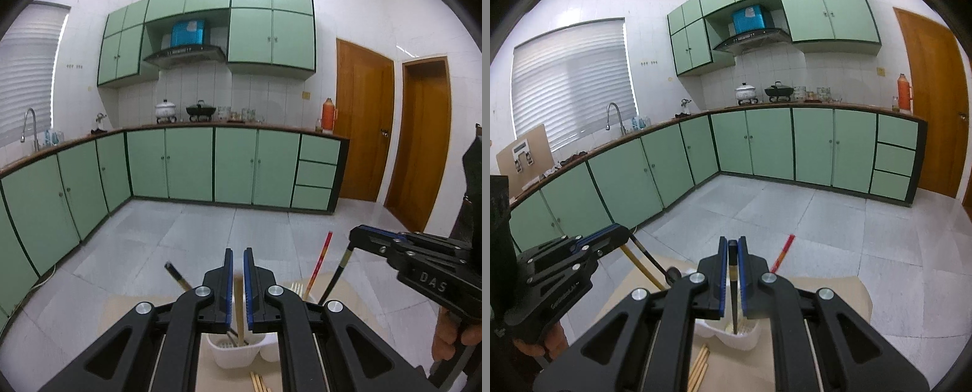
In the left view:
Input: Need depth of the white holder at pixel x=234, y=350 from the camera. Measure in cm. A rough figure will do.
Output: 16 cm
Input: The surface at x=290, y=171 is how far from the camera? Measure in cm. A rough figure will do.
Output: 163 cm
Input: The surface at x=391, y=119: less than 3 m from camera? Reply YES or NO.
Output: YES
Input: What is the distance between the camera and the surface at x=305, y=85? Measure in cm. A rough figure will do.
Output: 176 cm
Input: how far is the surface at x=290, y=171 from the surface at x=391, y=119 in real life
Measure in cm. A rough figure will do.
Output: 168 cm
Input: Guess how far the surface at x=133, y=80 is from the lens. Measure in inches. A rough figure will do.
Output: 64 in
